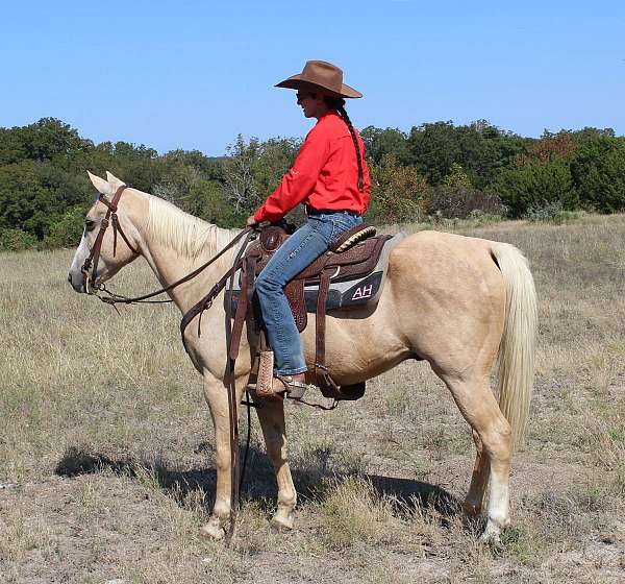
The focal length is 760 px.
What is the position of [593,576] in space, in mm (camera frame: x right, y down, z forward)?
(1525, 1542, 4133)

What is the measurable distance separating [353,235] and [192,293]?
1217mm

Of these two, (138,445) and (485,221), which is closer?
(138,445)

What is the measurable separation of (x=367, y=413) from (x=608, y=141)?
36392 mm

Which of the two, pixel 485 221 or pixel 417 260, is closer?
pixel 417 260

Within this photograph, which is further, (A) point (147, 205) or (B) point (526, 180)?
(B) point (526, 180)

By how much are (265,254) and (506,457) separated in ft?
6.43

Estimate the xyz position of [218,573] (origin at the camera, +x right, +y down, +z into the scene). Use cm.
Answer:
(-54, 162, 440)

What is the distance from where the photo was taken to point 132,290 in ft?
47.6

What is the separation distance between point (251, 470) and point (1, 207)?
38488 mm

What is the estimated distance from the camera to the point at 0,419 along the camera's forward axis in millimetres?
7234

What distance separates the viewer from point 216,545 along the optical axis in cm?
481

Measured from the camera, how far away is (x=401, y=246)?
4.77 meters

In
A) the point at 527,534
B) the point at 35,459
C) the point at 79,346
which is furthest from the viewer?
the point at 79,346

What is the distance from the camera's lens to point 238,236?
5207 millimetres

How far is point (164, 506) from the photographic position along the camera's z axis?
5.48 m

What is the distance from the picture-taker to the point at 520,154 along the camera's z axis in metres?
63.9

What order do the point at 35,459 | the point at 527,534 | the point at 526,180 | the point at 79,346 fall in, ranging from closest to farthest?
the point at 527,534, the point at 35,459, the point at 79,346, the point at 526,180

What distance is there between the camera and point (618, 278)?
14805 mm

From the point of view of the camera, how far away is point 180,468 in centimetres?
637

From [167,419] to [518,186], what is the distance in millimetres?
32675

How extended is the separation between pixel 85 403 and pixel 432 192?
39.6 meters

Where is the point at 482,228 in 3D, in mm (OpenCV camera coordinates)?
(6271, -2321, 28016)
